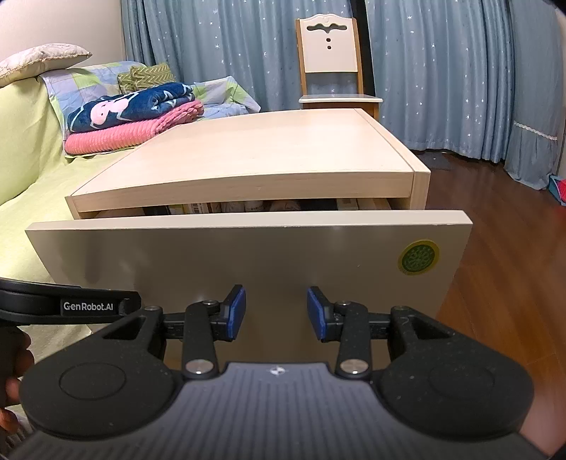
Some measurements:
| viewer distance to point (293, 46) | 127.1 centimetres |
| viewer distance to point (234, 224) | 13.5 centimetres |
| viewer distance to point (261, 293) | 15.5 centimetres |
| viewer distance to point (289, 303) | 15.8 centimetres |
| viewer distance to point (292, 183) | 20.6 centimetres |
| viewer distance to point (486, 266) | 70.6 centimetres |
